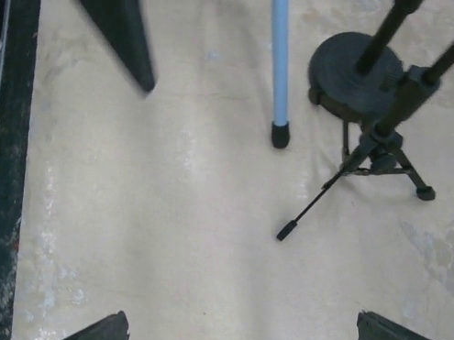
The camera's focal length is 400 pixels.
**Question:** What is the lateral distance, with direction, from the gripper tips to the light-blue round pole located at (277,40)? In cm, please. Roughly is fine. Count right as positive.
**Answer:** +3

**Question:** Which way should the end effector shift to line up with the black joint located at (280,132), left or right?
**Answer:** right

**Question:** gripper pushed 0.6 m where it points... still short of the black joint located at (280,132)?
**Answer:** nope

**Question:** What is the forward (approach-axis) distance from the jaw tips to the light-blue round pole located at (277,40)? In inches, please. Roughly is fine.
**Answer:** 10

